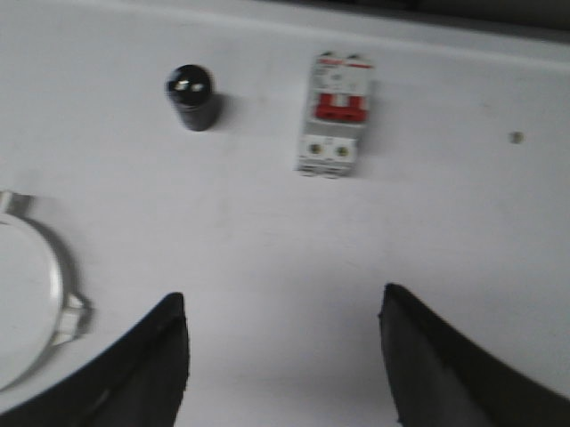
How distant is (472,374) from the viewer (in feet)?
0.241

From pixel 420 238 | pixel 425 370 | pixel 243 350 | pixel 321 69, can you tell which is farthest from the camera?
pixel 420 238

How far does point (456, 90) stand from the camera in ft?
1.141

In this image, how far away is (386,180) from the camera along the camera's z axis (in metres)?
0.330

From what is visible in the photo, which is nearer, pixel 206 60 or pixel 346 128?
pixel 346 128

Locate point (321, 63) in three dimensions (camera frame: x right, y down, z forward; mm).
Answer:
(24, -86, 270)

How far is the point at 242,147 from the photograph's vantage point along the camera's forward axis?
32.7cm

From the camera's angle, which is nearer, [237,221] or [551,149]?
[237,221]

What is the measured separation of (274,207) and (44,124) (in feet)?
0.584

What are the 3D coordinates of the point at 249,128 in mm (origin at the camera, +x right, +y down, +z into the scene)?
(-24, -56, 329)

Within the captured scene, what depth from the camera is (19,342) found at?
11.55 inches

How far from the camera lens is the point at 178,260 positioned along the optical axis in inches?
12.20

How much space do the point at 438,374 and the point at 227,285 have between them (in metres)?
0.241

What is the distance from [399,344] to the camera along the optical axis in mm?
100

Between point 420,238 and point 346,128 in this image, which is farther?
point 420,238

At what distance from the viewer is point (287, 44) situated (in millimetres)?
342

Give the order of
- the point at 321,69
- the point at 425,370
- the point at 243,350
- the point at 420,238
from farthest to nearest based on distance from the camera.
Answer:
the point at 420,238 > the point at 243,350 > the point at 321,69 > the point at 425,370

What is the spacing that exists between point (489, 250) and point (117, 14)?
332mm

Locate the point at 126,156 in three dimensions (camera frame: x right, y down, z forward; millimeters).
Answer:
(-114, -34, 321)

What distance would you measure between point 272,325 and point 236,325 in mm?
25

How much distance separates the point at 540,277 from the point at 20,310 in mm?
365

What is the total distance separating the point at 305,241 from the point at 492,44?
221mm

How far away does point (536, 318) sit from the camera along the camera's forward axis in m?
0.317
